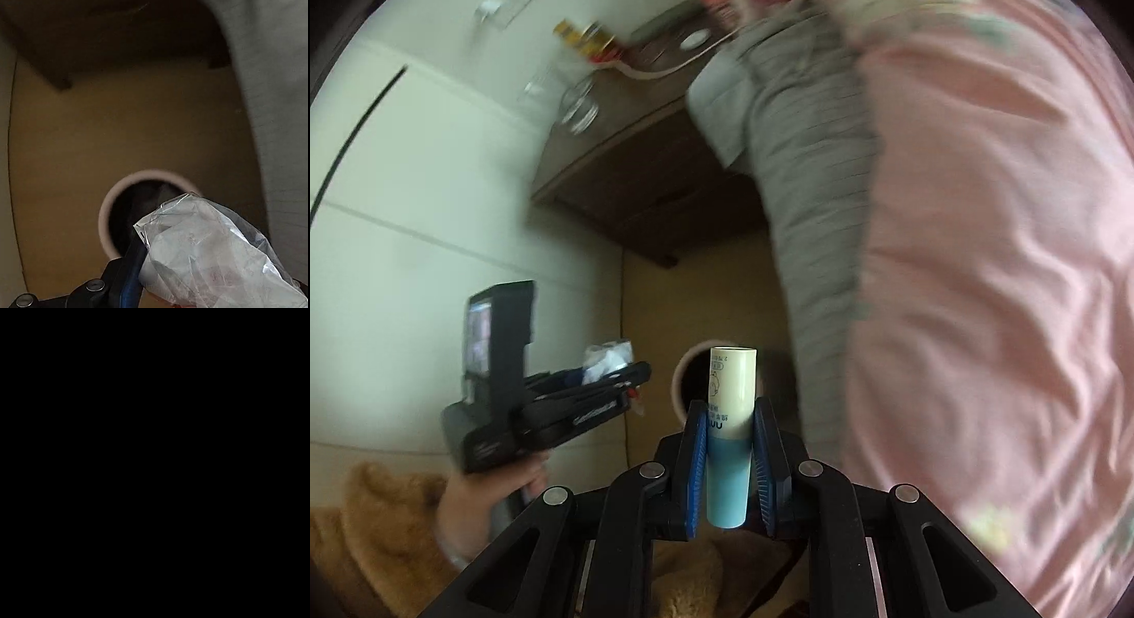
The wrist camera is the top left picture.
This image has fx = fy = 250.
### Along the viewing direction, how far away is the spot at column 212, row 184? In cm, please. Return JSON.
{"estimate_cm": 60.2}

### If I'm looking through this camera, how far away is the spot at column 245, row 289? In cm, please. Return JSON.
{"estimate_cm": 6.2}

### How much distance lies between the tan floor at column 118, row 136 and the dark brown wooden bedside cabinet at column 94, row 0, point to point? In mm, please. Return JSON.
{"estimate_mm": 359}

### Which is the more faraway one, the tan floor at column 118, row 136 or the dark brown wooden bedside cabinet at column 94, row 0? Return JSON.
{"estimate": "tan floor"}

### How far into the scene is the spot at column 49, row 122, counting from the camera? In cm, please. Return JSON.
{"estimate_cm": 66.5}

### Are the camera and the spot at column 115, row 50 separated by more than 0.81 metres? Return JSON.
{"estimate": false}

